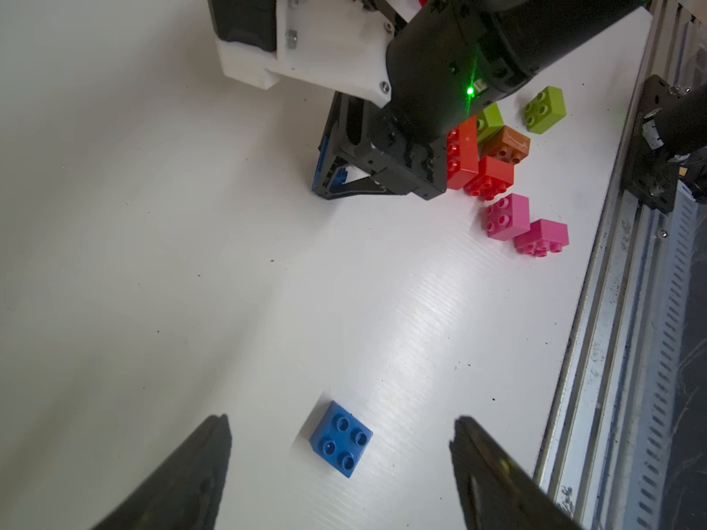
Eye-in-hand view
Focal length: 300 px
the blue brick width, estimated - 4 cm
distance between the blue brick at pixel (340, 438) and the table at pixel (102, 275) - 20 cm
